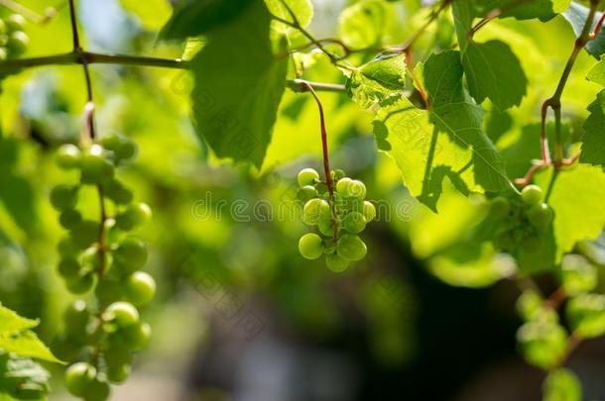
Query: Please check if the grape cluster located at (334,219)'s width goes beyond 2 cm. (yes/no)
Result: yes
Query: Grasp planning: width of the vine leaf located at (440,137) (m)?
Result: 0.060 m
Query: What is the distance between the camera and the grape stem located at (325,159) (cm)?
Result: 47.8 cm
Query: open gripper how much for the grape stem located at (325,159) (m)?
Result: 0.003 m
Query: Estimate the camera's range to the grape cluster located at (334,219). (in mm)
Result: 477 mm
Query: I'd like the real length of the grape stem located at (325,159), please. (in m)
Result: 0.071 m
